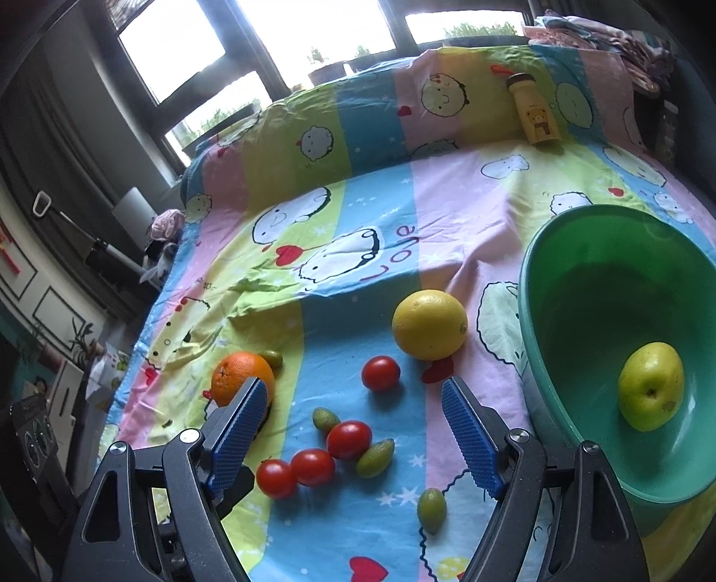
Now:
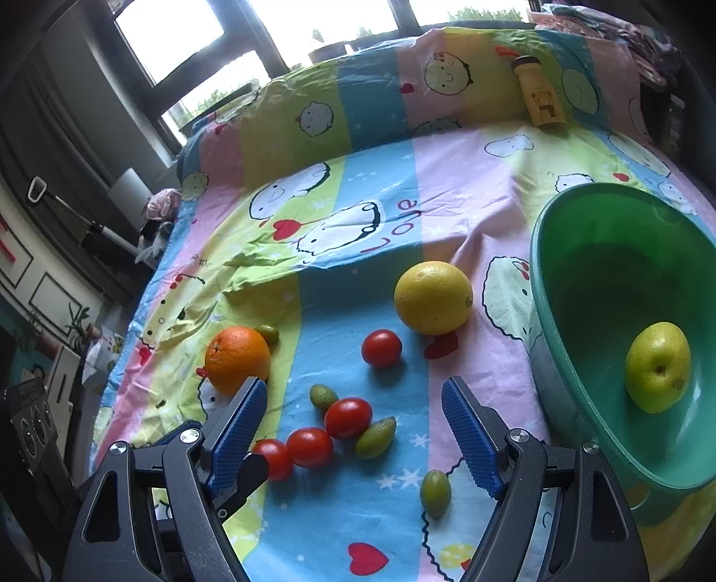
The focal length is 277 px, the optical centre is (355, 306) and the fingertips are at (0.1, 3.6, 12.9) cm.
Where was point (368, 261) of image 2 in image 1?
[368, 289]
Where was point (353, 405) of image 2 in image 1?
[353, 428]
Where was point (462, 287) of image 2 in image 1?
[456, 315]
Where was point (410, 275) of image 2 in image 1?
[407, 303]
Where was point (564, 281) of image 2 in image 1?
[557, 303]
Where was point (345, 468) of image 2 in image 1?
[346, 487]
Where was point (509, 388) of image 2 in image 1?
[501, 410]
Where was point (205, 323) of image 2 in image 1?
[210, 347]
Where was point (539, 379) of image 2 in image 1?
[531, 401]
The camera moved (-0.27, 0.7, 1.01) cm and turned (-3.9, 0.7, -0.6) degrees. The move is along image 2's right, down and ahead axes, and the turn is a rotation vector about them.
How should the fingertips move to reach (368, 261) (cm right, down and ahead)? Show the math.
Match in image 1: (368, 289)
Lens distortion: small
Without the rotation = (368, 289) rotated by (3.9, -0.7, 0.6) degrees = (365, 270)
Shift in y = 270 - 261 = 9 px, too small to triangulate
Depth by eye ≈ 23.9 cm
Right of the camera = (x - centre x) × depth / focal length = (368 - 355) × 23.9 / 277 = 1.1 cm
Down from the camera = (y - centre y) × depth / focal length = (261 - 306) × 23.9 / 277 = -3.9 cm
Offset = (right, down, depth) - fingertips = (1.1, -3.9, 23.9) - (0.1, 3.6, 12.9) = (1.0, -7.5, 11.0) cm
If I closed now, would that point be between the fingertips? no
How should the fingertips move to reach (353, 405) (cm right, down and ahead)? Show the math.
Match in image 1: (353, 428)
Lens distortion: small
Without the rotation = (353, 428) rotated by (3.9, -0.7, 0.6) degrees = (349, 406)
Shift in x = 349 - 353 = -4 px, too small to triangulate
Depth by eye ≈ 17.2 cm
Right of the camera ≈ -0.2 cm
Down from the camera ≈ 6.4 cm
Offset = (right, down, depth) - fingertips = (-0.2, 6.4, 17.2) - (0.1, 3.6, 12.9) = (-0.3, 2.8, 4.3) cm
If I closed now, would that point be between the fingertips? no
